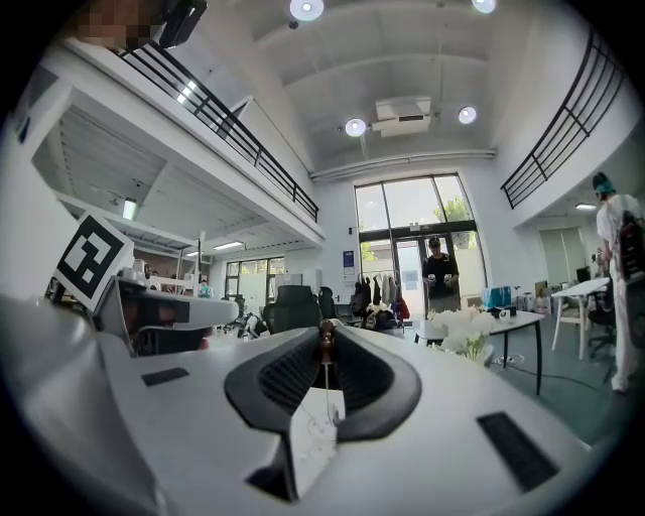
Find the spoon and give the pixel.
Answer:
[326, 336]

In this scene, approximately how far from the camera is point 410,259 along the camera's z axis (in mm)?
3842

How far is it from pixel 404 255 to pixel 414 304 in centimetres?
134.9

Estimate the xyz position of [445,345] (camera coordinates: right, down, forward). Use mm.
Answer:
(264, 199, 257)

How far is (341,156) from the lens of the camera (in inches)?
189.09

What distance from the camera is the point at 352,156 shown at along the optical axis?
463.5 centimetres

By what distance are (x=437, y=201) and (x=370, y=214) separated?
6.938 feet

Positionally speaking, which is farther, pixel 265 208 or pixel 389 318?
pixel 389 318

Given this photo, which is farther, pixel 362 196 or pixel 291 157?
pixel 362 196

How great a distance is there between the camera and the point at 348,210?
4514 mm

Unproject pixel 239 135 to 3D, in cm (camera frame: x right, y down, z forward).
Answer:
(-152.0, -208.7, 203.1)

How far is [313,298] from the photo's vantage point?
1337 millimetres

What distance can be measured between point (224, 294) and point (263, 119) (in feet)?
20.55

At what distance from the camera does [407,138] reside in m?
3.86

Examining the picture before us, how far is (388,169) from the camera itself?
4.20 meters

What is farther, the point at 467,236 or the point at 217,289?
the point at 217,289

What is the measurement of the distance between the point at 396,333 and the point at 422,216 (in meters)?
3.25

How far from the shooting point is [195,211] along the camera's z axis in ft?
8.18
